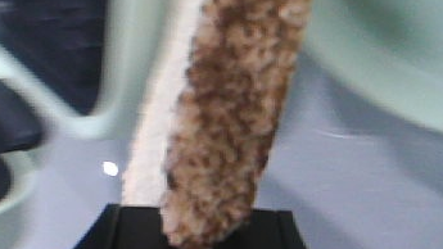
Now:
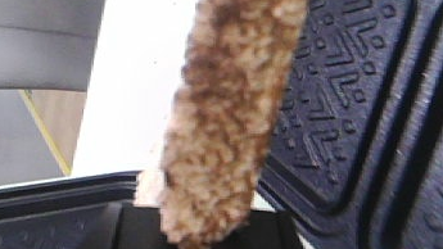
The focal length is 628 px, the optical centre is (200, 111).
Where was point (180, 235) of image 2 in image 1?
moved
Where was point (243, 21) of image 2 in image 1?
moved
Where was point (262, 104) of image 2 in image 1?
moved
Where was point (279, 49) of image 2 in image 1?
moved
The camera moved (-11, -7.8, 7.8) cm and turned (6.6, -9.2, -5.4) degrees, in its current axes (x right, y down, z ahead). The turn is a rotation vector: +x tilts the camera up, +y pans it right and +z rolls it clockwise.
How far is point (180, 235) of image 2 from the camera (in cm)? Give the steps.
Match in image 1: it moved, so can't triangulate
Depth ≈ 10.3 cm
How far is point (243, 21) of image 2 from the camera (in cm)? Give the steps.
Match in image 1: it moved, so can't triangulate
Depth ≈ 9.3 cm
